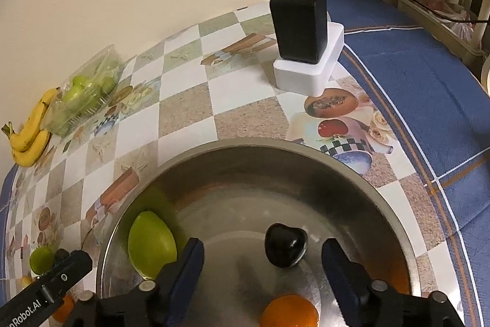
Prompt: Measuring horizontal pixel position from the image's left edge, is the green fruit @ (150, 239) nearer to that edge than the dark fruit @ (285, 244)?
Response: yes

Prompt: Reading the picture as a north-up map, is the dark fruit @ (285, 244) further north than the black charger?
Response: no

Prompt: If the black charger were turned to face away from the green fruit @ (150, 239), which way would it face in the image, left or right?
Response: right

